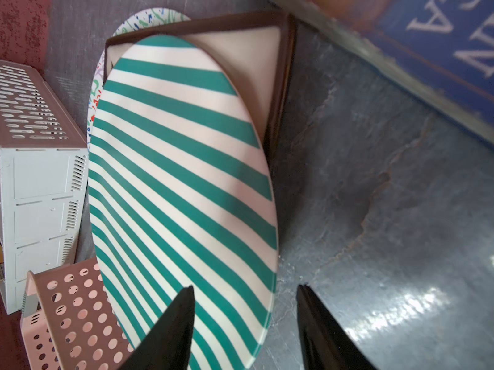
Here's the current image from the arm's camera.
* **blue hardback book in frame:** Yes
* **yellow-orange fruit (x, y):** Not found
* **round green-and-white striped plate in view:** Yes
